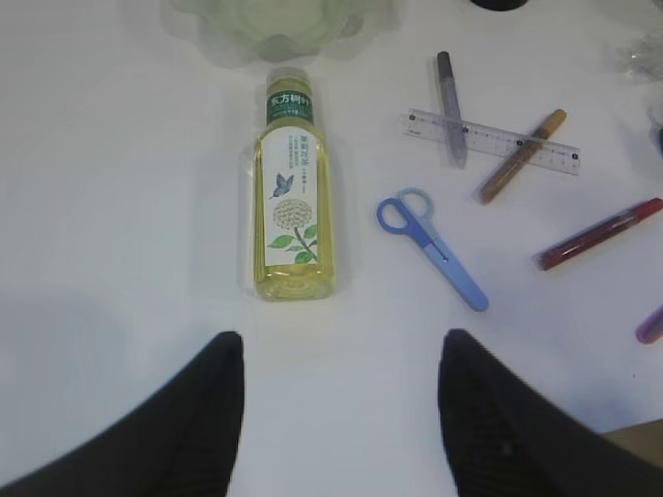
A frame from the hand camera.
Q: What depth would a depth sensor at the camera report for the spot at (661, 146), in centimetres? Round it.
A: 49
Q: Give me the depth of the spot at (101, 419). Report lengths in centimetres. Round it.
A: 37
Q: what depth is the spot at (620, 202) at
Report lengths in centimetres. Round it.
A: 46
